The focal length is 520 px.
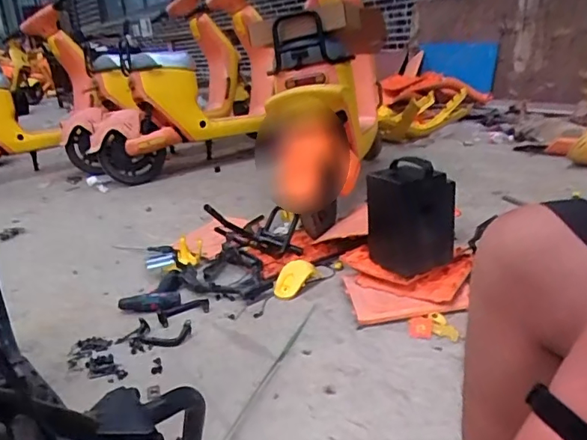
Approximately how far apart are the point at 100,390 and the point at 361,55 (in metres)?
1.622

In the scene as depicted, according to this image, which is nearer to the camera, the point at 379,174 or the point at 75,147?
the point at 379,174

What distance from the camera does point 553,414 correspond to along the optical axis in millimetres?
438

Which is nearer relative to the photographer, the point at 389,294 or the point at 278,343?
the point at 278,343

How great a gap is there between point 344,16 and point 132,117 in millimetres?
1123

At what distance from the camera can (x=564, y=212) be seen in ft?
1.659

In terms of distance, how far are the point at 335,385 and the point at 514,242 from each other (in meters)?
0.707

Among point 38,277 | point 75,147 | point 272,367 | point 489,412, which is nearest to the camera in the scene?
point 489,412

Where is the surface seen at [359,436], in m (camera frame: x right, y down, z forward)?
(0.123, 0.406, 0.981)

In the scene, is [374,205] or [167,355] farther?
[374,205]

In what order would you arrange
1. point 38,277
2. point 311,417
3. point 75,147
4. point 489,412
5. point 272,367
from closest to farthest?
point 489,412 < point 311,417 < point 272,367 < point 38,277 < point 75,147

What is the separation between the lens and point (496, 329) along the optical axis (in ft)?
1.754

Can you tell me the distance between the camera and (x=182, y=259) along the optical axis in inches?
65.23

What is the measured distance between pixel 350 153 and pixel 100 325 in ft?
3.653

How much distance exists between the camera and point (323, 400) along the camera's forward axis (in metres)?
1.088

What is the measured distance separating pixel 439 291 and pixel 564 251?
0.926 metres

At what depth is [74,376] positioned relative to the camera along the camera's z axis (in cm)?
118.1

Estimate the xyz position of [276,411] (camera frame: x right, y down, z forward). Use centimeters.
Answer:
(-3.5, 39.3, 106.0)

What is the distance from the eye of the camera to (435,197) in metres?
1.390

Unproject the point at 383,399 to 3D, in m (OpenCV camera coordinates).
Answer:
(0.185, 0.369, 1.080)

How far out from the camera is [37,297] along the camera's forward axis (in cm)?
157.8

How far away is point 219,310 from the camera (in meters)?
1.441

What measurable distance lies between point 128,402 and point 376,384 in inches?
32.05
